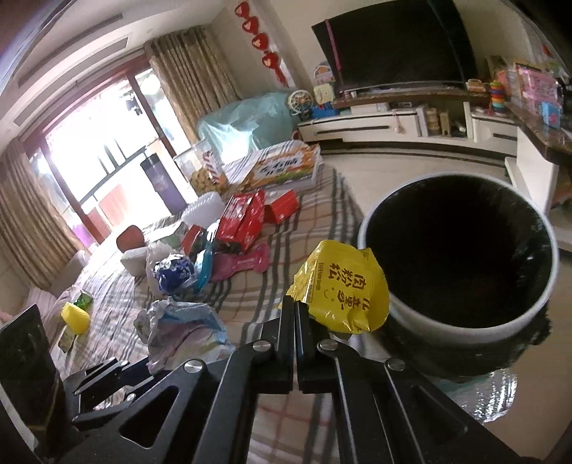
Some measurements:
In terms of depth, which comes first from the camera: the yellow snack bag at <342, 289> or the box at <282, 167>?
It's the yellow snack bag.
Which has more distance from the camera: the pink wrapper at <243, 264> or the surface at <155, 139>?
It's the surface at <155, 139>.
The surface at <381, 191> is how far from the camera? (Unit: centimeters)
The depth is 123.2 cm.
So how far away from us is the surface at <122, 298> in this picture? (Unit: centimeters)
It's 37.4 cm away.
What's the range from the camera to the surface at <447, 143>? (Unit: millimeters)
1147 mm or so.
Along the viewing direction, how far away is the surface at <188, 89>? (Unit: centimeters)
It's about 196.4 cm away.
